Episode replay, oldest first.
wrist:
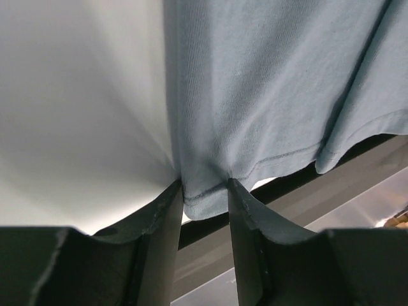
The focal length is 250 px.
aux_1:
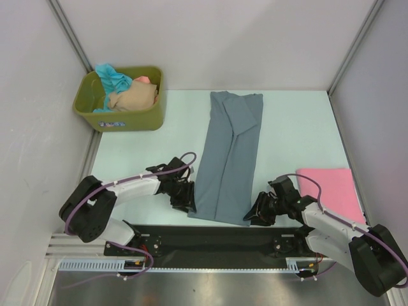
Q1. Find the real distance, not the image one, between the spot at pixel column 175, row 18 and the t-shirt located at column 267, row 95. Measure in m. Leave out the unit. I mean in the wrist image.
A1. 0.067

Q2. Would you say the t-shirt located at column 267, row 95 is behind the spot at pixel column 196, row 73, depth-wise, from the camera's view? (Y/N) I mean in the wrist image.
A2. Y.

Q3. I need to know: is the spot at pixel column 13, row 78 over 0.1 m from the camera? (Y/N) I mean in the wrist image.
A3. N.

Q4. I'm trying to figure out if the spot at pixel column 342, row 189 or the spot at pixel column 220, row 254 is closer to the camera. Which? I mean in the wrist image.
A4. spot at pixel column 220, row 254

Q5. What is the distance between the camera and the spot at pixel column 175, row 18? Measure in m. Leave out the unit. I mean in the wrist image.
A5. 0.086

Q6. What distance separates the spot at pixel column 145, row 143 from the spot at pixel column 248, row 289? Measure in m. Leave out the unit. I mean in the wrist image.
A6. 0.073

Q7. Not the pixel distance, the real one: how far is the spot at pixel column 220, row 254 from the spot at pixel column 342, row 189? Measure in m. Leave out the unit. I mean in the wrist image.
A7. 0.174

